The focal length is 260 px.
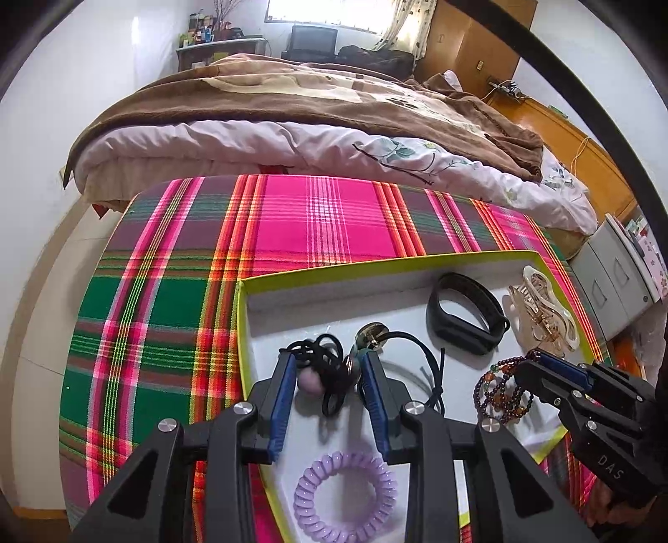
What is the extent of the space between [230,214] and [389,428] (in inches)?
7.82

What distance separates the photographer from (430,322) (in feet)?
0.539

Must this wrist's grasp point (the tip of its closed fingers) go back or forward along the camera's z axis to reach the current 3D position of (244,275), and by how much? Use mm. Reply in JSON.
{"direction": "forward", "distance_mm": 38}

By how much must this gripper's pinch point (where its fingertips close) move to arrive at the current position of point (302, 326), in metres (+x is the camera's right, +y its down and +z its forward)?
(-0.017, -0.015, 0.022)

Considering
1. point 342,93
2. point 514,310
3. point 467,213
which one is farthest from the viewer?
point 342,93

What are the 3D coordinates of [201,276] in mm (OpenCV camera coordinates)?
(-90, -11, 163)

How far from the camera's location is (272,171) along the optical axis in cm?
48.0

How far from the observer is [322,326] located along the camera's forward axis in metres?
0.155

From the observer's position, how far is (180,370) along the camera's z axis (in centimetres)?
12.5

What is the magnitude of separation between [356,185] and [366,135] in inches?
12.51

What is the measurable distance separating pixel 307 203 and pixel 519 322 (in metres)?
0.215

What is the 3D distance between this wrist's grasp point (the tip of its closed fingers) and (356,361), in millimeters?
14

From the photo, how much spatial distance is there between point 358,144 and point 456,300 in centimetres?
41.3

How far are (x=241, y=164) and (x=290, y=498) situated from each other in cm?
53.6

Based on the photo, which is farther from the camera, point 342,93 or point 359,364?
point 342,93

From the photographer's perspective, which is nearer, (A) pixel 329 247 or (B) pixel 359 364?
(B) pixel 359 364

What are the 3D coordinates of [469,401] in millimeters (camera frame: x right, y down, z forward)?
(90, 71, 139)

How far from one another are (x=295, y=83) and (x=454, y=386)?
95.4 centimetres

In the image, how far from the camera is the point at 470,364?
155mm

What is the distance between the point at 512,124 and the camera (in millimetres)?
927

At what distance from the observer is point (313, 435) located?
118mm

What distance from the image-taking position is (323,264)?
0.610 ft

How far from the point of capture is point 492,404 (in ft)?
0.443

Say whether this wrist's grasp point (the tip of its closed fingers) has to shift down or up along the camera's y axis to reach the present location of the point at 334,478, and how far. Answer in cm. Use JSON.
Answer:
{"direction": "down", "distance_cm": 6.0}

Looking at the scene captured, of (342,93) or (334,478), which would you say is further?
(342,93)

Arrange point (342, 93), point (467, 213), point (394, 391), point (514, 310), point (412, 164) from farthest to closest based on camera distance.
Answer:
point (342, 93)
point (412, 164)
point (467, 213)
point (514, 310)
point (394, 391)

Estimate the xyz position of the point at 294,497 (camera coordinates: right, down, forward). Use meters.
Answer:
(-0.018, 0.101, 0.096)
